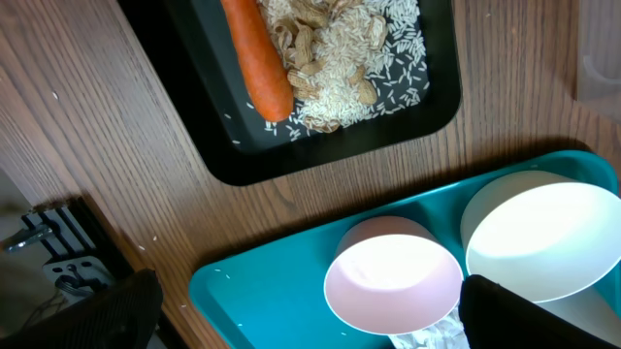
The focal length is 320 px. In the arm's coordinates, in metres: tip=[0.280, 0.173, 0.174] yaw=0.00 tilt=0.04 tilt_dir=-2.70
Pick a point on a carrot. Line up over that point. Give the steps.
Carrot: pixel (264, 72)
Spot straight below the gripper: (318, 117)
Error right in the image ≈ -0.037 m
Error up in the image ≈ 0.037 m
Image right, in the arm's axes = (cos(yaw), sin(yaw)) = (cos(0.00), sin(0.00)) = (1.000, 0.000)
Image up, in the arm's axes = (-sin(yaw), cos(yaw)) = (0.000, 1.000)
Move = error right * image right + error up * image up = -0.037 * (1.000, 0.000) + 0.037 * (0.000, 1.000) = (-0.037, 0.037) m
Target = tip + move = (0.280, 0.173) + (-0.037, 0.037) = (0.243, 0.210) m
Distance to move = sqrt((-0.037)^2 + 0.037^2) = 0.052 m
Lined up before the move (within 0.02 m)? 0.052 >= 0.02, so no
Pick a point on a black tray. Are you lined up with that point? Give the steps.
Black tray: pixel (179, 25)
Spot straight below the gripper: (318, 117)
Error right in the image ≈ -0.102 m
Error up in the image ≈ 0.065 m
Image right, in the arm's axes = (cos(yaw), sin(yaw)) = (cos(0.00), sin(0.00)) = (1.000, 0.000)
Image up, in the arm's axes = (-sin(yaw), cos(yaw)) = (0.000, 1.000)
Move = error right * image right + error up * image up = -0.102 * (1.000, 0.000) + 0.065 * (0.000, 1.000) = (-0.102, 0.065) m
Target = tip + move = (0.280, 0.173) + (-0.102, 0.065) = (0.178, 0.238) m
Distance to move = sqrt((-0.102)^2 + 0.065^2) = 0.121 m
Lined up (within 0.02 m)? 0.121 >= 0.02, so no
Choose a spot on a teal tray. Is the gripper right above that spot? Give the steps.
Teal tray: pixel (257, 290)
Spot straight below the gripper: (318, 117)
Error right in the image ≈ -0.063 m
Error up in the image ≈ -0.200 m
Image right, in the arm's axes = (cos(yaw), sin(yaw)) = (cos(0.00), sin(0.00)) = (1.000, 0.000)
Image up, in the arm's axes = (-sin(yaw), cos(yaw)) = (0.000, 1.000)
Move = error right * image right + error up * image up = -0.063 * (1.000, 0.000) + (-0.200) * (0.000, 1.000) = (-0.063, -0.200) m
Target = tip + move = (0.280, 0.173) + (-0.063, -0.200) = (0.217, -0.027) m
Distance to move = sqrt((-0.063)^2 + (-0.200)^2) = 0.210 m
Lined up (within 0.02 m)? 0.210 >= 0.02, so no
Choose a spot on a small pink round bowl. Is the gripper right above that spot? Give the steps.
Small pink round bowl: pixel (393, 276)
Spot straight below the gripper: (318, 117)
Error right in the image ≈ 0.080 m
Error up in the image ≈ -0.166 m
Image right, in the arm's axes = (cos(yaw), sin(yaw)) = (cos(0.00), sin(0.00)) = (1.000, 0.000)
Image up, in the arm's axes = (-sin(yaw), cos(yaw)) = (0.000, 1.000)
Move = error right * image right + error up * image up = 0.080 * (1.000, 0.000) + (-0.166) * (0.000, 1.000) = (0.080, -0.166) m
Target = tip + move = (0.280, 0.173) + (0.080, -0.166) = (0.360, 0.007) m
Distance to move = sqrt(0.080^2 + (-0.166)^2) = 0.184 m
Lined up (within 0.02 m)? 0.184 >= 0.02, so no
